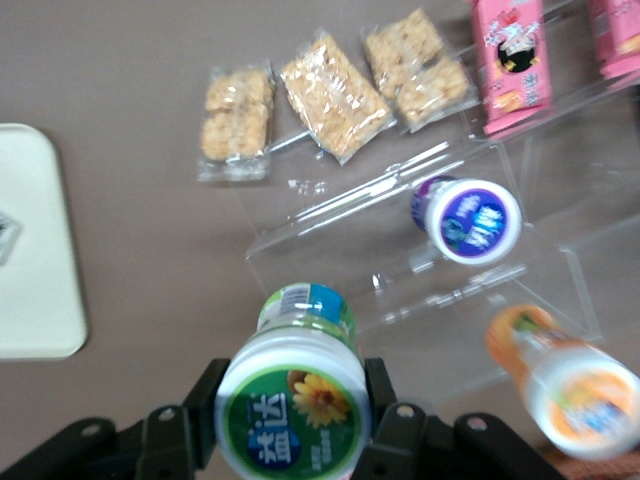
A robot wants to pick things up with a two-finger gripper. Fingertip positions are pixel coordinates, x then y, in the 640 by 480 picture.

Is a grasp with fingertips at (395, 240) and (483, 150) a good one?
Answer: Yes

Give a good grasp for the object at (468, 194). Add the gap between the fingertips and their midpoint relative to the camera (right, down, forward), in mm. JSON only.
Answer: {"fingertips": [[436, 264], [488, 167]], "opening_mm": 77, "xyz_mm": [98, -17, 274]}

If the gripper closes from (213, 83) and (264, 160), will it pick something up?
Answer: No

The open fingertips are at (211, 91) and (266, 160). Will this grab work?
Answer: No

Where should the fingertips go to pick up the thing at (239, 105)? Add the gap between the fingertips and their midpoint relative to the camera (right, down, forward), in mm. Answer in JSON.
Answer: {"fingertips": [[195, 120], [283, 124]], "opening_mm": 89, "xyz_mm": [-85, -118, 385]}

